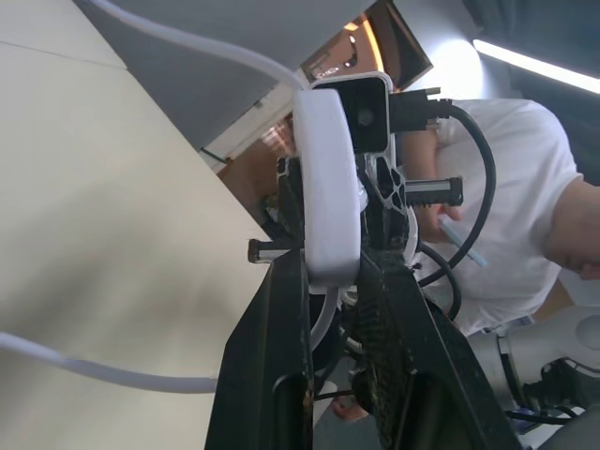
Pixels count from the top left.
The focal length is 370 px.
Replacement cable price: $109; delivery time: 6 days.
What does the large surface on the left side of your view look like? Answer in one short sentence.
It is a plain, smooth, cream-coloured surface.
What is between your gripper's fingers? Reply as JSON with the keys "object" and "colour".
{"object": "long, rounded plastic piece on a cord", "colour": "white"}
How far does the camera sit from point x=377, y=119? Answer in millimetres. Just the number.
177
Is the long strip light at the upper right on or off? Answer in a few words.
It is on.
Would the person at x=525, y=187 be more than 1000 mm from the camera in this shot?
No
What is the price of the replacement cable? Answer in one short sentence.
The replacement cable costs $109.
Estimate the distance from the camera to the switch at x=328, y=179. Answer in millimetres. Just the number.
89
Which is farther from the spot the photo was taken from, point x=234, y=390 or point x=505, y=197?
point x=505, y=197
